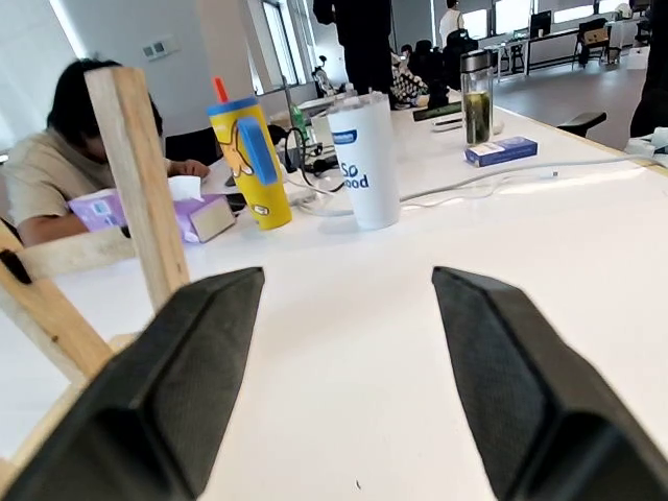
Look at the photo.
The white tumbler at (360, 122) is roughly 0.074 metres across.
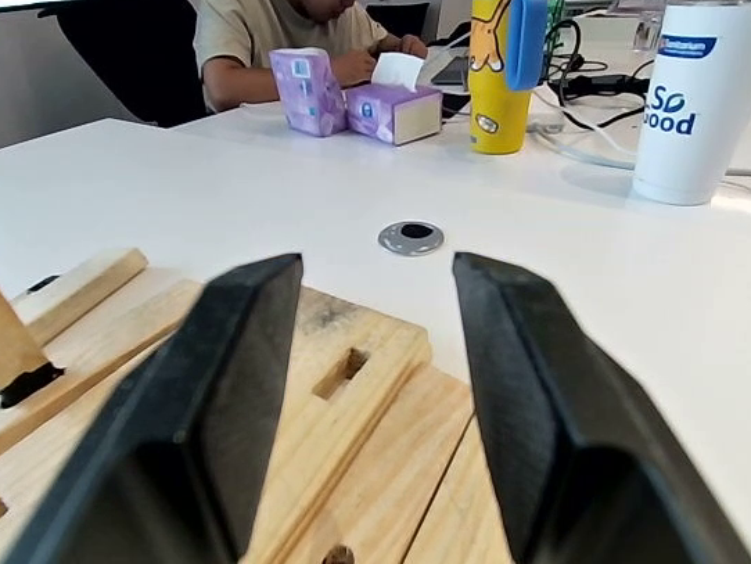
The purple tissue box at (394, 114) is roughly 0.083 metres across.
